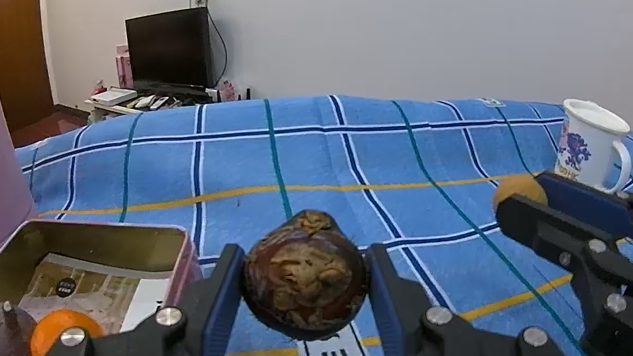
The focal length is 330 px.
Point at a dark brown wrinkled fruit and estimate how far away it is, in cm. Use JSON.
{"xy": [304, 285], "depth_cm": 9.7}
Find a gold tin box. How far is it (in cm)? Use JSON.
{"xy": [96, 235], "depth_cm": 19.7}
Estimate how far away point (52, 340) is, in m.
0.11
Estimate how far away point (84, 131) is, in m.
0.34
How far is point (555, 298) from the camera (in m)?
0.18
